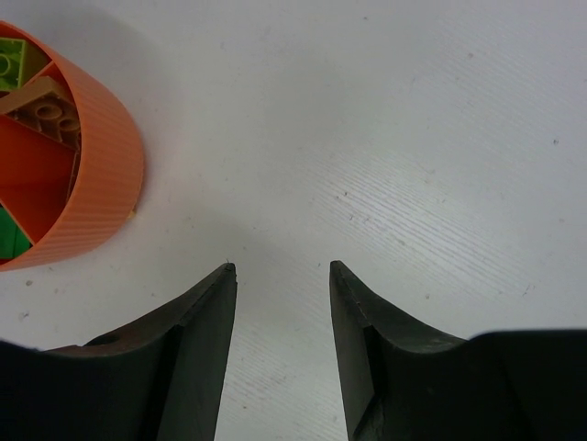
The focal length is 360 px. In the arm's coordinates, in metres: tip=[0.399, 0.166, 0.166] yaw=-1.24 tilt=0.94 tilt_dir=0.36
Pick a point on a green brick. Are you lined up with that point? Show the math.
Green brick: at (11, 239)
Going straight down, the gripper lands at: (298, 258)
Gap right in the picture: about -0.176 m
Gap up in the picture: about 0.017 m
Picture right, in the arm's axes = (cos(yaw), sin(yaw)) = (cos(-1.24), sin(-1.24)) = (0.325, -0.946)
Picture up, in the arm's axes = (-sin(yaw), cos(yaw)) = (0.946, 0.325)
Move = gap right * picture right + gap up * picture up = -0.176 * (0.325, -0.946) + 0.017 * (0.946, 0.325) = (-0.041, 0.172) m
New position = tip + move = (0.399, 0.166) + (-0.041, 0.172) = (0.358, 0.338) m
Length of the move = sqrt((-0.041)^2 + 0.172^2) = 0.177 m
Lined up (within 0.02 m)? 0.177 >= 0.02, so no
